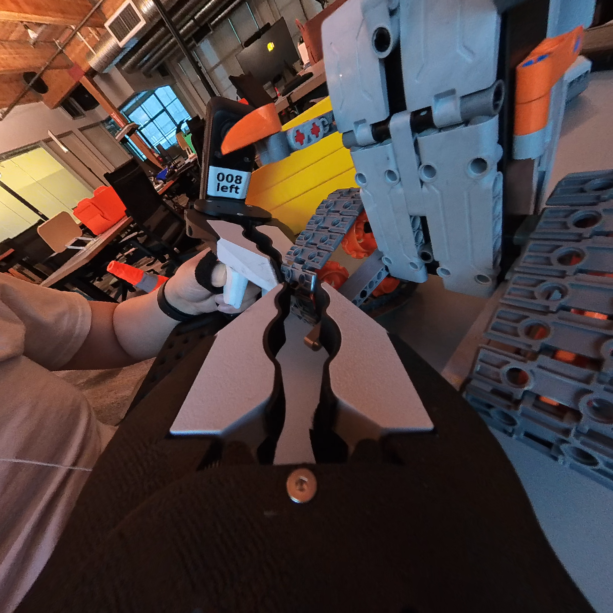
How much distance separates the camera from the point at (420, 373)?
0.079 meters
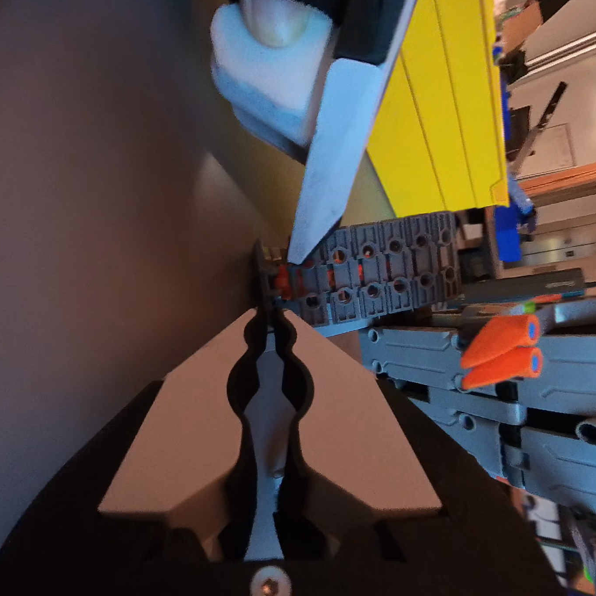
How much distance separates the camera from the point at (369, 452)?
0.073 meters
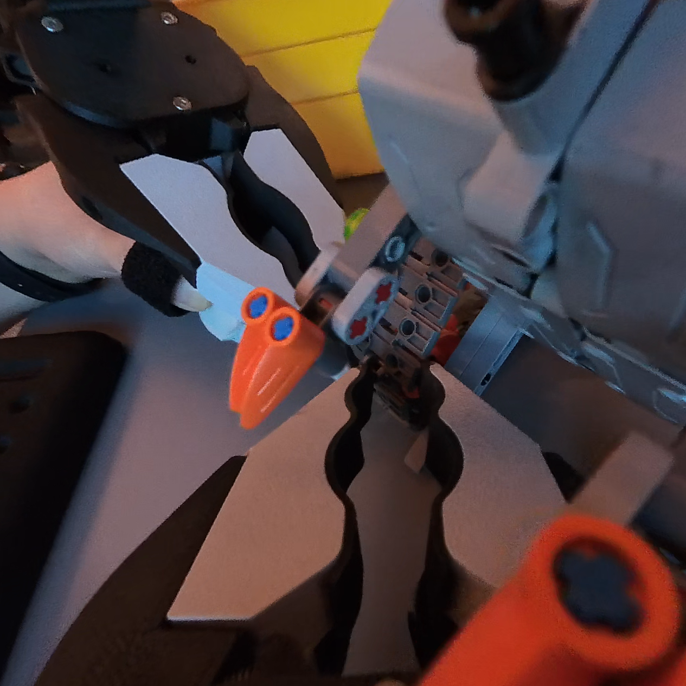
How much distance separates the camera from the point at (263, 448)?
0.098 meters
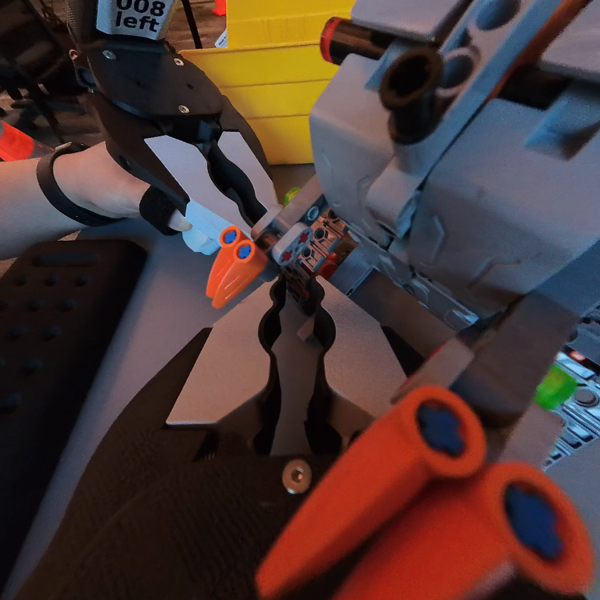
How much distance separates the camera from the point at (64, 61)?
1.683 meters
